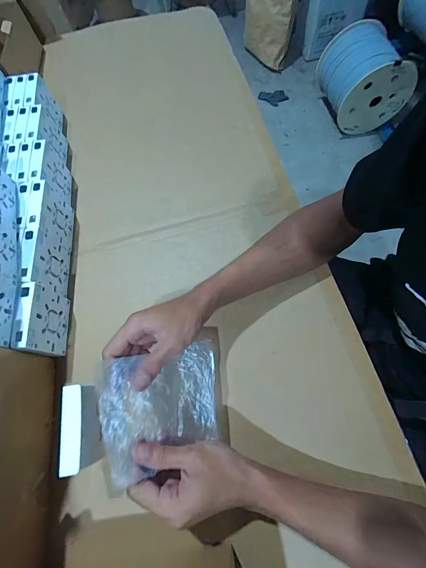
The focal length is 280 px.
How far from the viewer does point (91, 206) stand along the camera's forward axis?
1.708 ft

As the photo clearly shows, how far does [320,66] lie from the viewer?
1476 millimetres

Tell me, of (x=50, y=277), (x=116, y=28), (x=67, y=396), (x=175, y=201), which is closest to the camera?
(x=67, y=396)

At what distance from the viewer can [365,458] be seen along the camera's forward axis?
35.3 centimetres

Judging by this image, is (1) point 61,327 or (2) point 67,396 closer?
(2) point 67,396

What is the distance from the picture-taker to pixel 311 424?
0.371 m

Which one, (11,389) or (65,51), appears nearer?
(11,389)

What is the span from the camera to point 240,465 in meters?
0.290

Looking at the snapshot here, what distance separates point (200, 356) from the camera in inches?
13.79

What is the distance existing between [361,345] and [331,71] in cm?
157.3

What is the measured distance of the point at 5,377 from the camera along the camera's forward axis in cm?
35.4

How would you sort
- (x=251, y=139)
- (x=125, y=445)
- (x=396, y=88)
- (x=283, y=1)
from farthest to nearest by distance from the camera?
(x=283, y=1) → (x=396, y=88) → (x=251, y=139) → (x=125, y=445)

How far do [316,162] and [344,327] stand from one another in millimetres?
1256

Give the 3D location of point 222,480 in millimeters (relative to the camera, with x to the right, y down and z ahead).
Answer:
(9, 191, 282)

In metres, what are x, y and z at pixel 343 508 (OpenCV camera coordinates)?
(0.129, 0.222, 0.285)

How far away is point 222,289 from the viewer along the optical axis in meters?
0.359

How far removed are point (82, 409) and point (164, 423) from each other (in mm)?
93

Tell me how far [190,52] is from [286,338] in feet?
2.764

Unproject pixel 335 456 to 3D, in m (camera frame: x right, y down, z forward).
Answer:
(0.152, 0.213, 0.355)

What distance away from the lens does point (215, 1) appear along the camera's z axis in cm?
169.8

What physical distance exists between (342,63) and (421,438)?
1579mm

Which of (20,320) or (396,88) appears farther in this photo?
(396,88)

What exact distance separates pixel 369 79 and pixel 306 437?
1.445m
